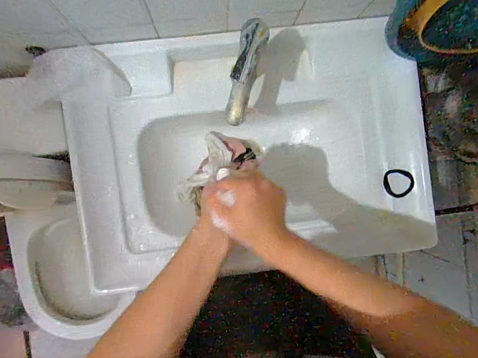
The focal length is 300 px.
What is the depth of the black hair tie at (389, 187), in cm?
53.3
